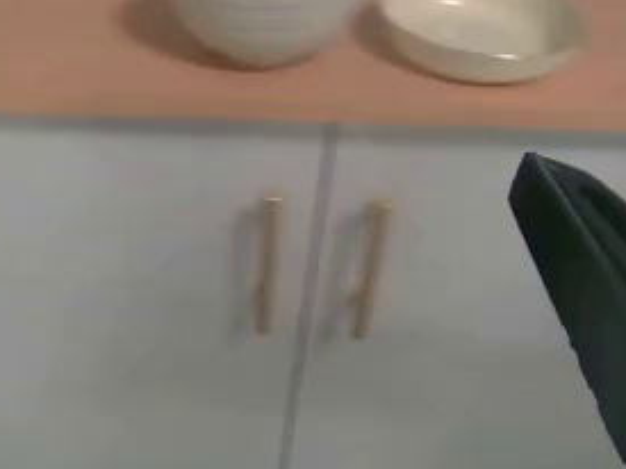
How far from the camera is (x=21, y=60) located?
48.3 cm

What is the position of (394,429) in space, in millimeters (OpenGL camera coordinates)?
(69, -170, -678)

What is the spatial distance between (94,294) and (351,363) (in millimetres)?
215

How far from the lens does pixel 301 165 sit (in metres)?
0.485

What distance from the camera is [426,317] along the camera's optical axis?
0.589 metres

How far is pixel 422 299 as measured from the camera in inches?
22.68

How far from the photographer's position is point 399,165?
19.37 inches

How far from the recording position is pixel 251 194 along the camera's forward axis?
499 millimetres

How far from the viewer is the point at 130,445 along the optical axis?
2.223ft

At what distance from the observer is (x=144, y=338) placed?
0.584 meters

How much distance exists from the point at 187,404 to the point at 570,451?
34.3cm

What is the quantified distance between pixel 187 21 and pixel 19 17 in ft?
0.492

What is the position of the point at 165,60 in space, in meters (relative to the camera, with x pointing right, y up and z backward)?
(-0.103, 0.121, -0.504)

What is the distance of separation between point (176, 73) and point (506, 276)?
276mm

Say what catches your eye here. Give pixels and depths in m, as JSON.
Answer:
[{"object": "brass-handled double cabinet doors", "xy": [146, 324], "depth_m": 0.574}]
